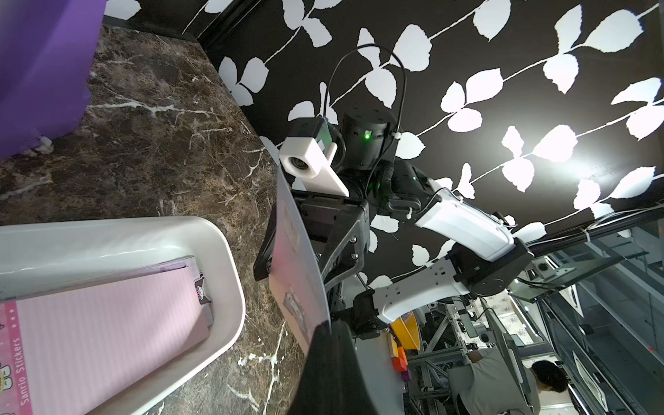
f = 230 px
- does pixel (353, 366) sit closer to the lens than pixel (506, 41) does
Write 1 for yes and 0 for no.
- 1
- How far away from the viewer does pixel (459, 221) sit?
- About 0.340 meters from the camera.
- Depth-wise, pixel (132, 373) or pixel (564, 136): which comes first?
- I'd say pixel (132, 373).
